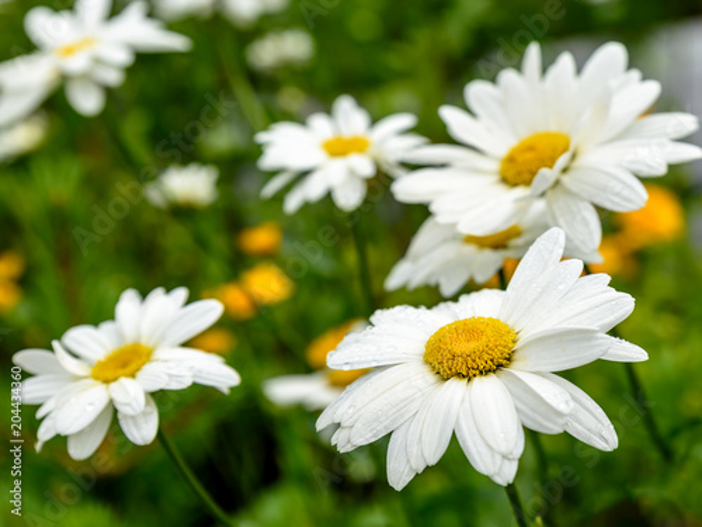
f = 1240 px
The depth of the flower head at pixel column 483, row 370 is twenty-nine centimetres.
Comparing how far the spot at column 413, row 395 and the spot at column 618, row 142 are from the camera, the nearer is the spot at column 413, row 395.
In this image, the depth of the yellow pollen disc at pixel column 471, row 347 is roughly twenty-nine centimetres.
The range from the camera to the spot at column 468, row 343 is twenty-nine centimetres.
